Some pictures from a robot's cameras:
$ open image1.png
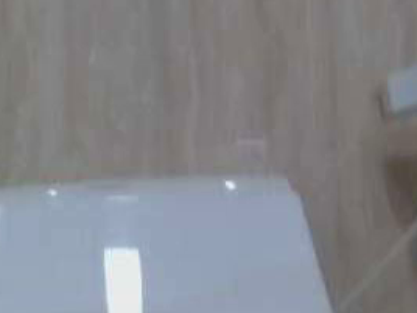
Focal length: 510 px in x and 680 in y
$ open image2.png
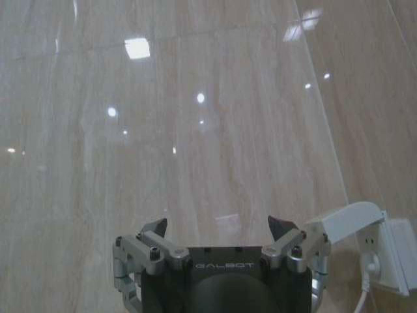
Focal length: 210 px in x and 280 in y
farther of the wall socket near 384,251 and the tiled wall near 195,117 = tiled wall
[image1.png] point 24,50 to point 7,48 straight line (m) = 0.02
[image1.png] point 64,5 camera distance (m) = 0.69
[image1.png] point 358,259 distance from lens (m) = 0.68
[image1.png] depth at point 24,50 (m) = 0.68
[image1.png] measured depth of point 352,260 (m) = 0.68
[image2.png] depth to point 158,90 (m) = 0.53
